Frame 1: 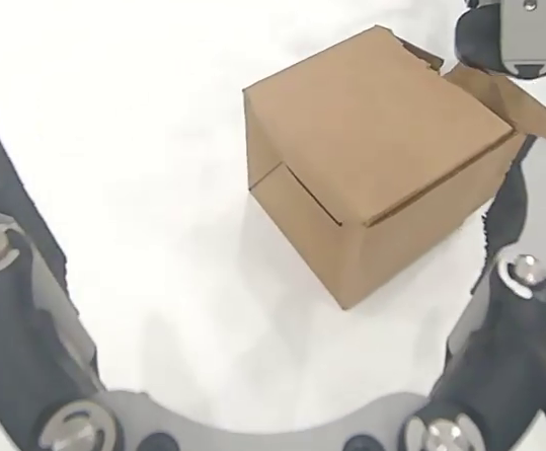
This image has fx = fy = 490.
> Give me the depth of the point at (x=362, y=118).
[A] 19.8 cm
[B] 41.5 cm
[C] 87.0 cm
A
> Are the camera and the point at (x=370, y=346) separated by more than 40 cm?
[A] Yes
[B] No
B
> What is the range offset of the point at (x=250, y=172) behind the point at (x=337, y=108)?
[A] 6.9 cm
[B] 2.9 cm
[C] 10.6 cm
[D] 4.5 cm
D
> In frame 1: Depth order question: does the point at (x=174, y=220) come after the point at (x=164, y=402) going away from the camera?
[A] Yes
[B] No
A
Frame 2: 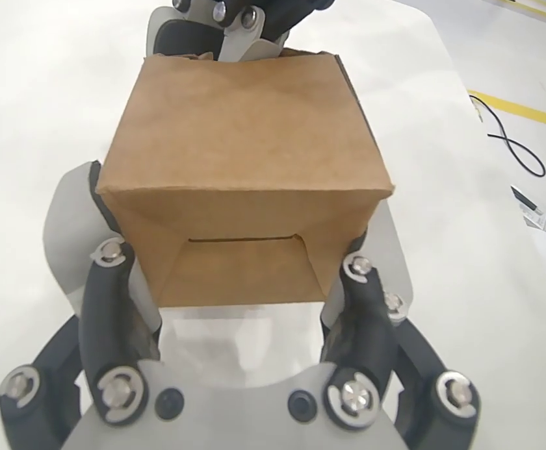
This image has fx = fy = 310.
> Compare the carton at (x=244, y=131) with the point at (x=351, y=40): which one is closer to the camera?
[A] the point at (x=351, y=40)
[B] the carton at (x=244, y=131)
B
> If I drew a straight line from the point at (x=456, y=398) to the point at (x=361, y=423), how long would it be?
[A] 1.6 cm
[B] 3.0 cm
B
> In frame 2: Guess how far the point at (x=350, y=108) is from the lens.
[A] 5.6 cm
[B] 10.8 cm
B
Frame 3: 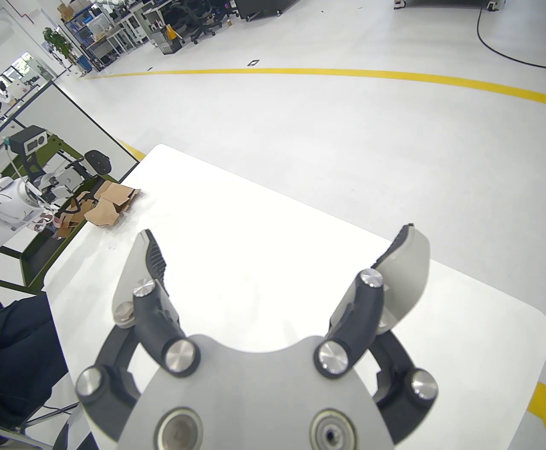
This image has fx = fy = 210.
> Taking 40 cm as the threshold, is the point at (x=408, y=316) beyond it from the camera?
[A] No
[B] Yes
A
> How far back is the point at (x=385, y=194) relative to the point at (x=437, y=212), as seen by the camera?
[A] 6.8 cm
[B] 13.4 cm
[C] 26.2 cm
B
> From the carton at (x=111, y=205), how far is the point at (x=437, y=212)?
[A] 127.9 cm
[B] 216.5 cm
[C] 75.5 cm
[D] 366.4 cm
A
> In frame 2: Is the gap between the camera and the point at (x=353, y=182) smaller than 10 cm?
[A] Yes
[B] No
A
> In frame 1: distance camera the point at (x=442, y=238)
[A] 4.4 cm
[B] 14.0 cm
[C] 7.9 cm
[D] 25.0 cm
D
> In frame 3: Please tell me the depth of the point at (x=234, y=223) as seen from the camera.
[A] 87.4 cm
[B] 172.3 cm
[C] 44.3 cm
C
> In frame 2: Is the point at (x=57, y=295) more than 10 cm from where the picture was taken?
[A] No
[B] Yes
B
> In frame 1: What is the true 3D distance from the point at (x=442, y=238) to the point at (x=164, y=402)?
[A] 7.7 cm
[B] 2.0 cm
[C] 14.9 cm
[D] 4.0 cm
C
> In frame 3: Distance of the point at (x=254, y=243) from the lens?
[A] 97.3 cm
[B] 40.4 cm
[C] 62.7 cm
B
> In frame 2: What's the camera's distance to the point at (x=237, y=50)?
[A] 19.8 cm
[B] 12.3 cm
B
